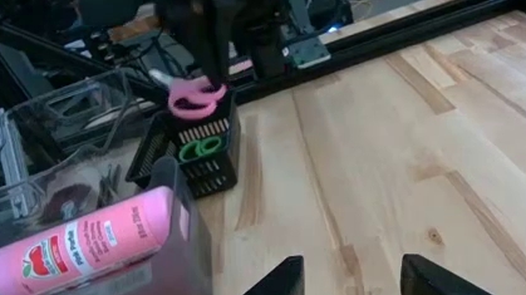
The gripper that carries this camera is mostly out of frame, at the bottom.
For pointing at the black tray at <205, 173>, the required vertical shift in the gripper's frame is down.
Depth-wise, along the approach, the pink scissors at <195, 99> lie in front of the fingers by 33 cm.
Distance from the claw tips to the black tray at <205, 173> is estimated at 34 cm.
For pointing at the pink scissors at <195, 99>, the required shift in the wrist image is up.
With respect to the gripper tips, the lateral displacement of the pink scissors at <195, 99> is 14 cm left.
